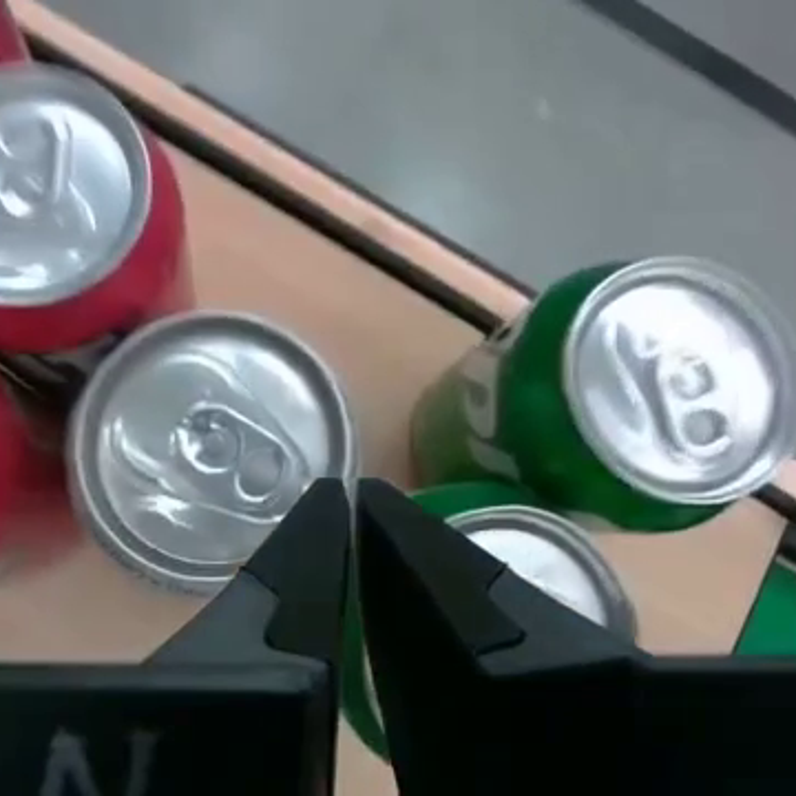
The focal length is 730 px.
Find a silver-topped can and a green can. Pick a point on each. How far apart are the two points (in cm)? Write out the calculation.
Silver-topped can: pixel (213, 421), depth ≈ 14.5 cm
Green can: pixel (624, 405), depth ≈ 15.1 cm
Gap in the image plane ≈ 8.6 cm
Depth gap = 15.1 − 14.5 = 0.6 cm
Straight-line distance = √(gap in the image plane² + depth gap²) = √(8.6² + 0.6²) = 8.6 cm
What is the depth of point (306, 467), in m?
0.145
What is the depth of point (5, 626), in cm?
24.8
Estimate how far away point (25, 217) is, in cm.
14.9
